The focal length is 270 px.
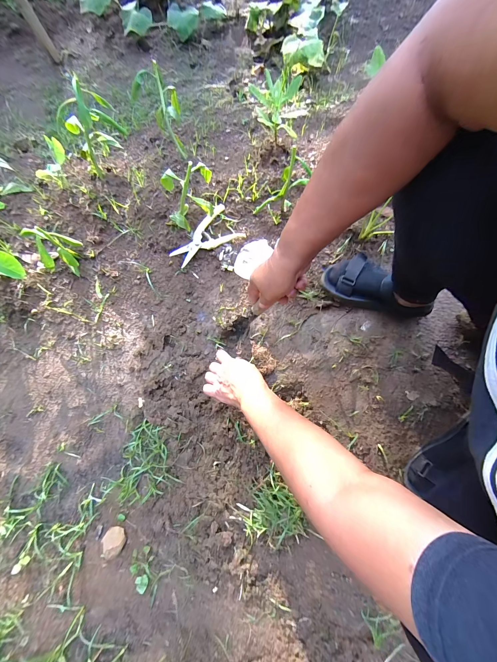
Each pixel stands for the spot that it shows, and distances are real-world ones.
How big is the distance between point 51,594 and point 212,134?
122.2 cm

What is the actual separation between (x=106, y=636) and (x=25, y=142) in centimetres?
138.0

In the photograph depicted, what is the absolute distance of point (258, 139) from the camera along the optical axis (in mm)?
837

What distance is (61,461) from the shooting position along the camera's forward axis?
0.565m

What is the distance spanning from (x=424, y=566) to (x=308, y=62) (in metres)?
1.309

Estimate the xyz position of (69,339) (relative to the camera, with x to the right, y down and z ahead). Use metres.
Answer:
(-0.424, 0.019, 0.637)

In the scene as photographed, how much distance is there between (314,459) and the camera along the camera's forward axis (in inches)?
10.98

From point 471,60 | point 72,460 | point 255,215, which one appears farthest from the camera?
point 255,215

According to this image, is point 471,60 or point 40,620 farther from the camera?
point 40,620

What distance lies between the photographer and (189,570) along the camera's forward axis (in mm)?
502

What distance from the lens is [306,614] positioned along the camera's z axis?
46.7 centimetres

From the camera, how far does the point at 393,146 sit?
0.729 feet

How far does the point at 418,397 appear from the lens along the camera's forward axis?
0.587 meters

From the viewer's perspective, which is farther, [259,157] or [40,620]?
[259,157]

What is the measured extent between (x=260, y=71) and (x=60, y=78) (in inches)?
32.00

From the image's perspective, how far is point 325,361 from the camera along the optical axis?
61.7 centimetres

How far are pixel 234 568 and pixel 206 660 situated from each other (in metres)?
0.146

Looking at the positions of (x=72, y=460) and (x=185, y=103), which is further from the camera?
(x=185, y=103)

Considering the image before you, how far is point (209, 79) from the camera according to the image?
105.9 centimetres

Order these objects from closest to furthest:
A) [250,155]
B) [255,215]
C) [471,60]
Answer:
[471,60], [255,215], [250,155]

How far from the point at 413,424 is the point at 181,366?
51.3 cm

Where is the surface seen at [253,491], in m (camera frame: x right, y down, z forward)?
(0.011, 0.312, 0.521)

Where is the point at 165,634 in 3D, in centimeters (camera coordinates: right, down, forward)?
(-14.5, 53.3, 47.3)
